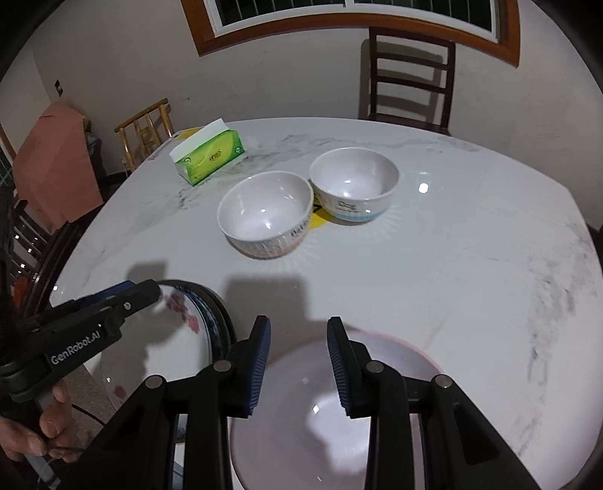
Q1. The spot at [431, 297] and the spot at [383, 353]: which one is nearer to the camera?
A1. the spot at [383, 353]

Q2. Which is at less depth: the spot at [412, 90] or the spot at [390, 284]?
A2. the spot at [390, 284]

Q3. Compared with the spot at [472, 338], is the spot at [236, 385] closer to the camera?
A3. yes

Q4. The spot at [289, 232] closer than 40 centimetres to the lens?
A4. yes

Q5. Judging from the image, how far is the spot at [236, 385] from the spot at [412, 90] (cm)?
A5. ~116.6 centimetres

